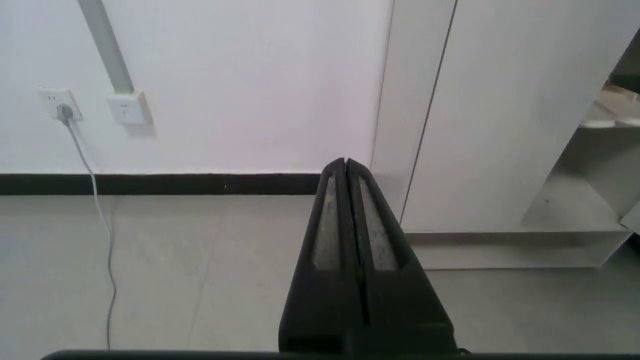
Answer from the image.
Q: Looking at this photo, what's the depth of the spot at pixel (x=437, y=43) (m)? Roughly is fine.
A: 0.35 meters.
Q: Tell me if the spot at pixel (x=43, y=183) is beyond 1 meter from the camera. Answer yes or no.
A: No.
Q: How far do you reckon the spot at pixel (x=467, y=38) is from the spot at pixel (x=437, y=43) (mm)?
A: 30 millimeters.
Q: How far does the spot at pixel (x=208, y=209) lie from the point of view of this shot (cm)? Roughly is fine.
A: 71 centimeters.
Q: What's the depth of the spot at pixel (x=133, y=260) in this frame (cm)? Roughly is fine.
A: 62 centimeters.
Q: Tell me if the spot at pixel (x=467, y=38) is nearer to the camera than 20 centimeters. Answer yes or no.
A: No.
